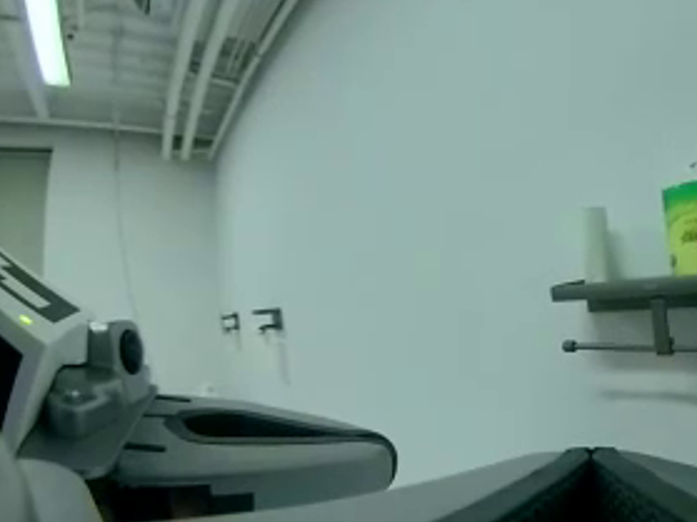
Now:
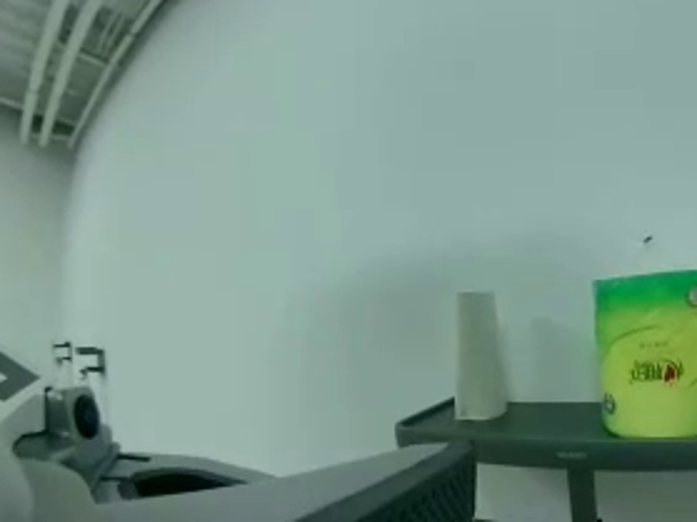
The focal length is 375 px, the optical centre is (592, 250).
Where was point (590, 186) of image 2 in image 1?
[661, 137]
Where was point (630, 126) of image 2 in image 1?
[684, 94]
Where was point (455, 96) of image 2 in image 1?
[567, 86]
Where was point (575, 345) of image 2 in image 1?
[658, 237]
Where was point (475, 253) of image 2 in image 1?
[592, 188]
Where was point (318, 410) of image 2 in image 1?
[488, 308]
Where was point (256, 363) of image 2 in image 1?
[437, 285]
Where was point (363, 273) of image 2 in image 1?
[518, 211]
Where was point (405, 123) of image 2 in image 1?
[535, 109]
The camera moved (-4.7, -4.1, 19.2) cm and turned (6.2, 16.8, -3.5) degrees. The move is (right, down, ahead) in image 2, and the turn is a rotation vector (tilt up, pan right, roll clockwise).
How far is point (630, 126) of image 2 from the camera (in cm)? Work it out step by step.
Same point in image 1: (684, 94)
Lens distortion: too large to triangulate
Depth ≈ 33.6 cm
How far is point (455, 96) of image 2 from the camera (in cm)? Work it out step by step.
Same point in image 1: (567, 86)
Lens distortion: too large to triangulate
Depth ≈ 38.8 cm
